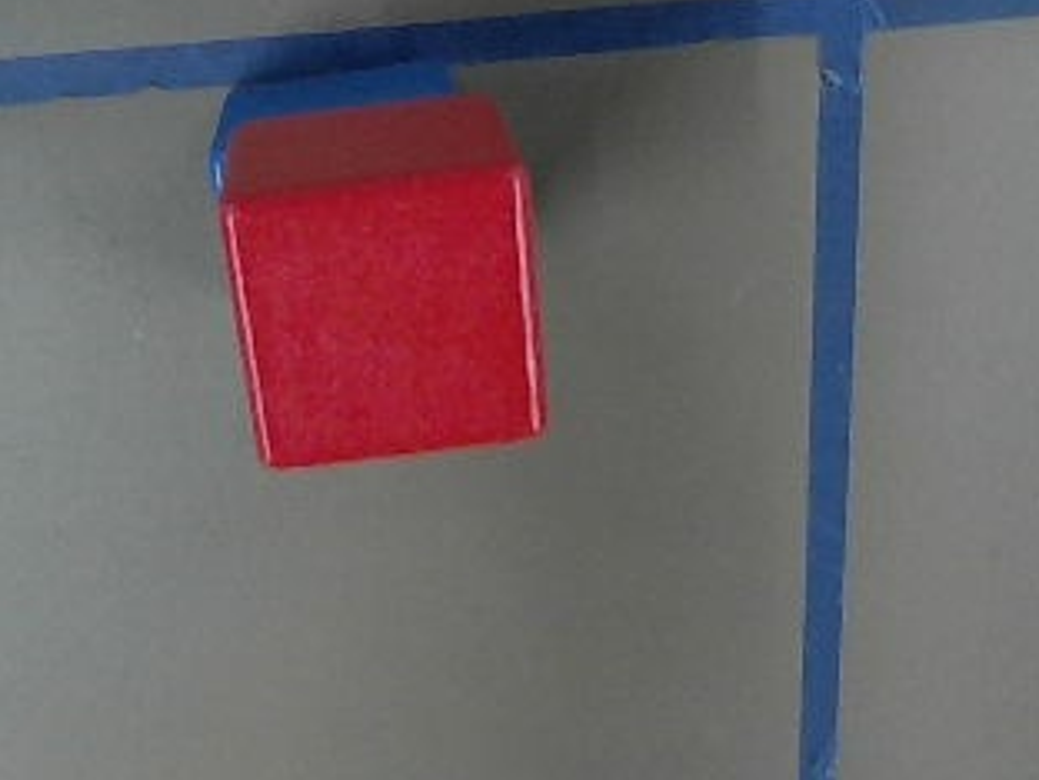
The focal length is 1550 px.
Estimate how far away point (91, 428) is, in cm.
36.3
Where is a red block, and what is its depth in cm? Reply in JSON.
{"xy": [384, 218], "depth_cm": 24.8}
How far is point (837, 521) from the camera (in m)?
0.386
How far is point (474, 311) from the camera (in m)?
0.254
